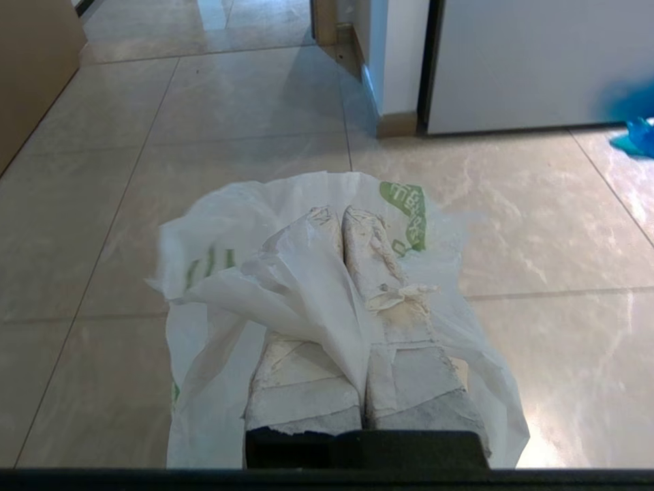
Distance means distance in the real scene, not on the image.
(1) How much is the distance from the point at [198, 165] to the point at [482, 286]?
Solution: 80.7cm
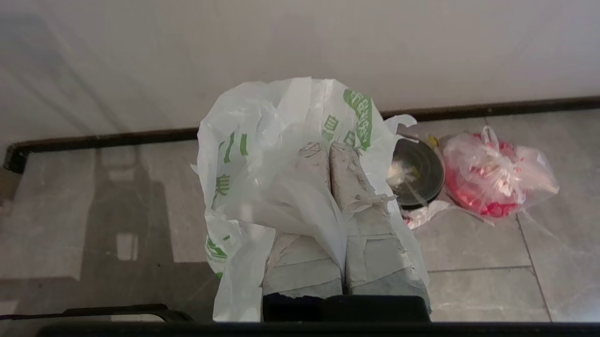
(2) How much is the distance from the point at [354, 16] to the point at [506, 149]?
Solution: 43.3cm
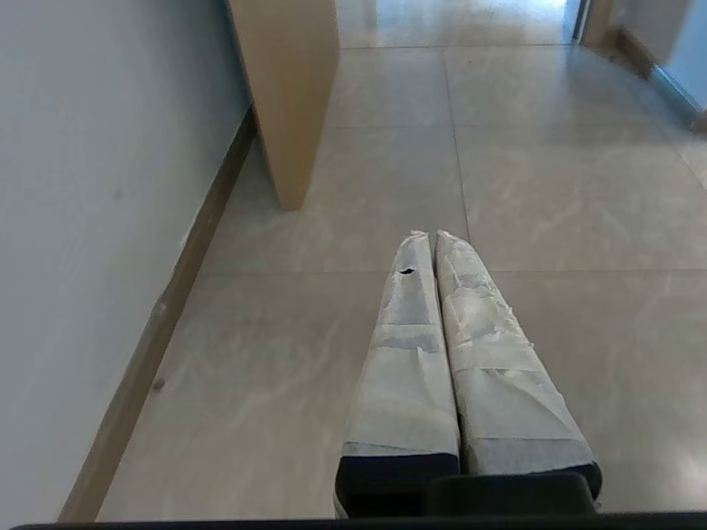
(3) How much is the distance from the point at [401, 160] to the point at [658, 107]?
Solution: 86.3cm
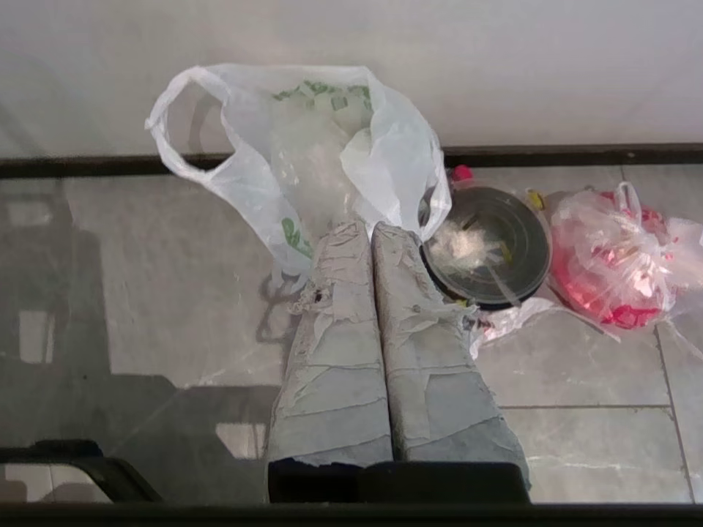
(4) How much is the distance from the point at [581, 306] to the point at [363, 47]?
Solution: 43.5cm
